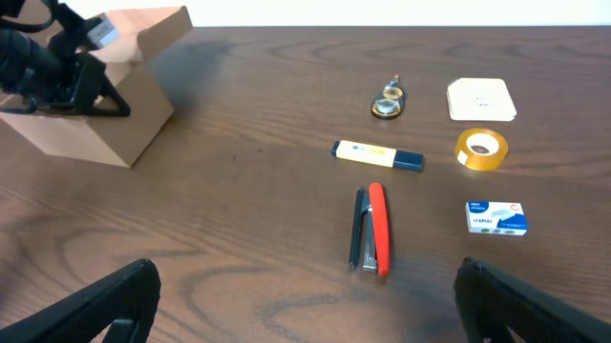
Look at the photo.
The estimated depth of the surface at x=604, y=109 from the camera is 15.8 inches.
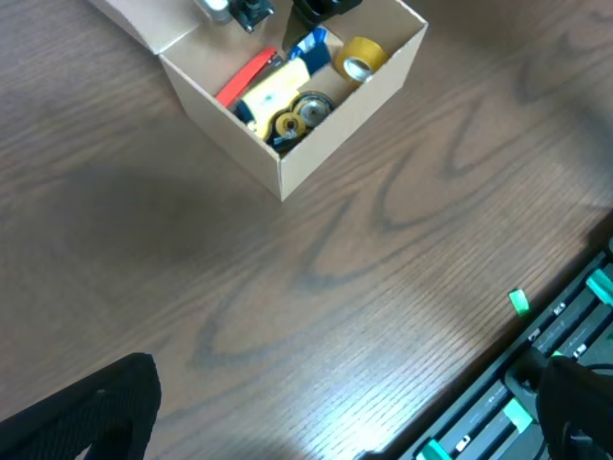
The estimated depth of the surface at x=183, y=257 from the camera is 15.8 inches.
